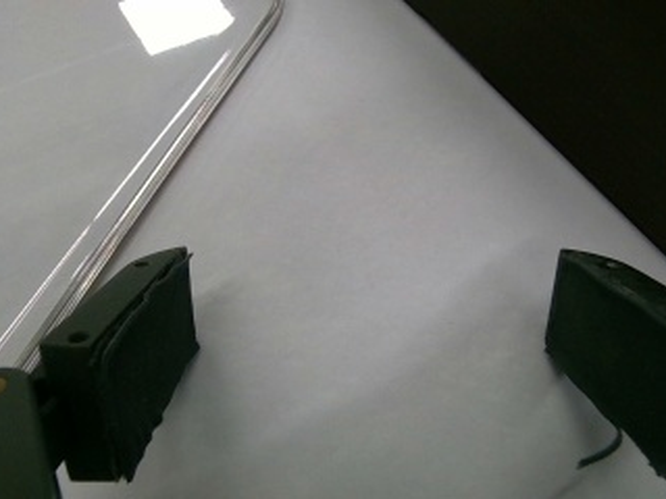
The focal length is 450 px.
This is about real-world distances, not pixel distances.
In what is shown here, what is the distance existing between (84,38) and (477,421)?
162 millimetres

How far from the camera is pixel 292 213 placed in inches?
4.68

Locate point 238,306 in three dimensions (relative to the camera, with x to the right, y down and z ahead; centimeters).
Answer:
(-2.3, 1.4, 10.8)

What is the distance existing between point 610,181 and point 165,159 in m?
0.118

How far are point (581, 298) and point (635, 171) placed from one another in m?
0.046

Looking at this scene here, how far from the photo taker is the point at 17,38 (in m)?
0.147

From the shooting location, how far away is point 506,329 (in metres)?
0.105

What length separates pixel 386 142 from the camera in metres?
0.128

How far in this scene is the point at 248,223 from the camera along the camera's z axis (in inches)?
4.63

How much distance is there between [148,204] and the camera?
0.120 meters

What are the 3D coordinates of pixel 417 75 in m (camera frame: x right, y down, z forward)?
(0.026, -0.053, 0.139)

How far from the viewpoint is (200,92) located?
136mm

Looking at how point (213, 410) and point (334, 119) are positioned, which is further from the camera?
point (334, 119)

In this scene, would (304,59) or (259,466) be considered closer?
(259,466)

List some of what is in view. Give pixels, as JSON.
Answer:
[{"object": "clear square lid", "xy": [148, 175]}]

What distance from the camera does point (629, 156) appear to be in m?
0.106

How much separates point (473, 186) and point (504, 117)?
26mm

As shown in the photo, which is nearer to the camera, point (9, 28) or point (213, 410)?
point (213, 410)
